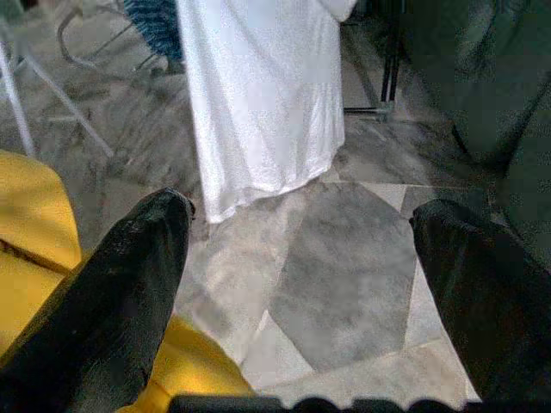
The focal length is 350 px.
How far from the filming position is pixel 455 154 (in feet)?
3.359

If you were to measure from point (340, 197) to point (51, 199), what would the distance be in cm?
81.3

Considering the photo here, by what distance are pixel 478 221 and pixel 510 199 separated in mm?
895

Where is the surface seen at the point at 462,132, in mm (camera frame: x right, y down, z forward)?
(533, -203, 984)

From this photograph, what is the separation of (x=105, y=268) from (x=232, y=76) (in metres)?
0.600

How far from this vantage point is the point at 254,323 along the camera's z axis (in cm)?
75.3

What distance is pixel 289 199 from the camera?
3.134 ft

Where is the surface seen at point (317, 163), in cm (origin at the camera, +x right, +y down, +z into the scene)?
(11.1, -10.9, 92.2)

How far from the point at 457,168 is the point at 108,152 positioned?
1046 mm

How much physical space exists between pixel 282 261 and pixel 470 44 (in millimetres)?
699

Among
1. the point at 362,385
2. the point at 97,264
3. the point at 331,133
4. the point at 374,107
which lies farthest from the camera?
the point at 374,107

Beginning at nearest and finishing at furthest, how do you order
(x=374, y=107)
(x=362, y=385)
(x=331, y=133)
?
(x=362, y=385), (x=331, y=133), (x=374, y=107)

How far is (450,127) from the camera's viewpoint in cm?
110.1

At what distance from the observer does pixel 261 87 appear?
666 mm

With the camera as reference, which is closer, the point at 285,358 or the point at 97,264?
the point at 97,264

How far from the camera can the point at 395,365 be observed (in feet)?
2.249

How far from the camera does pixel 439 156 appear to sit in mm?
1025

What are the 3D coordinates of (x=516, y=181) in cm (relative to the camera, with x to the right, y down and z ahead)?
(55.1, -5.1, 78.9)

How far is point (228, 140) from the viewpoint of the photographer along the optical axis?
687mm

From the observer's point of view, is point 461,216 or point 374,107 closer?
point 461,216

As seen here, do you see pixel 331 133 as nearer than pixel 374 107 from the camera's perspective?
Yes

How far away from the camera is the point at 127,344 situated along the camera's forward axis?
6.3 cm

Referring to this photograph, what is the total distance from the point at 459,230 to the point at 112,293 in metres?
0.073
